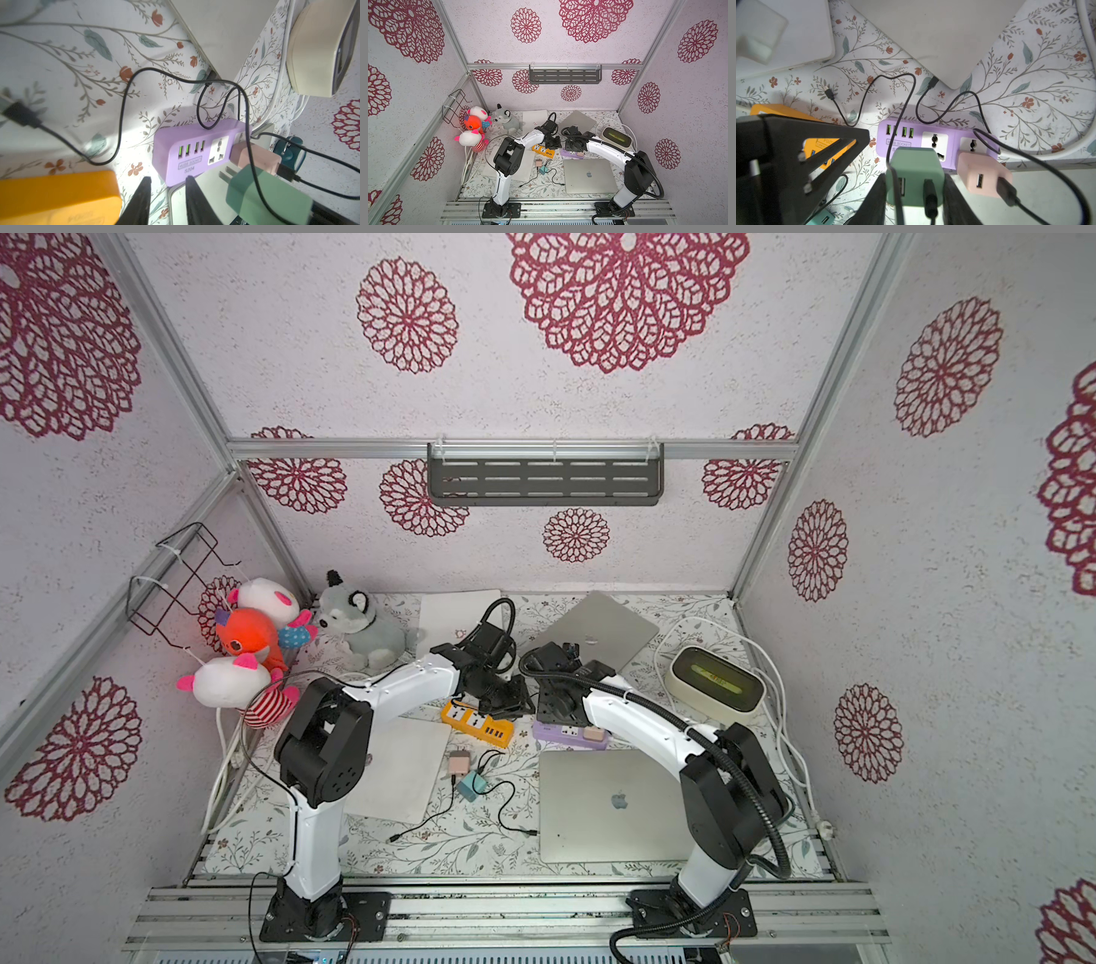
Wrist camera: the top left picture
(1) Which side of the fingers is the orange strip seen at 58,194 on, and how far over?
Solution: left by 77 millimeters
